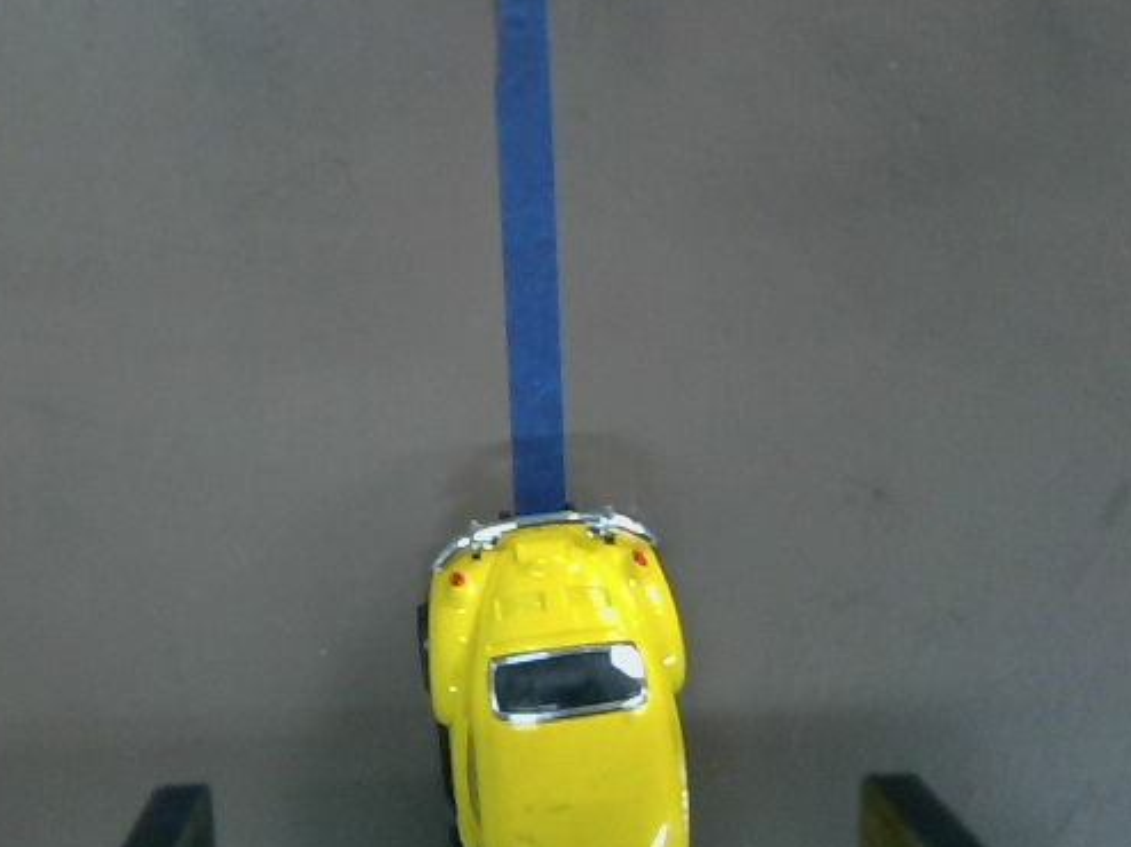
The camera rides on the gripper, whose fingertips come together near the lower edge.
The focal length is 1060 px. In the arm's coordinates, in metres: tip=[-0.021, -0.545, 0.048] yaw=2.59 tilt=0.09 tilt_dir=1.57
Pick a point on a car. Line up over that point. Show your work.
Car: pixel (550, 623)
Going straight down, the gripper lands at: (519, 753)
Gap right in the picture ≈ 0.007 m
Gap up in the picture ≈ 0.019 m
Picture right, in the arm's axes = (cos(yaw), sin(yaw)) = (cos(2.59), sin(2.59)) = (-0.852, 0.524)
Picture up, in the arm's axes = (-sin(yaw), cos(yaw)) = (-0.524, -0.852)
Move = gap right × picture right + gap up × picture up = 0.007 × (-0.852, 0.524) + 0.019 × (-0.524, -0.852) = (-0.016, -0.013) m
Goal = tip + move = (-0.021, -0.545) + (-0.016, -0.013) = (-0.037, -0.558) m
Length of the move = √((-0.016)² + (-0.013)²) = 0.021 m
Lined up already (within 0.02 m)? 0.021 ≥ 0.02, so no
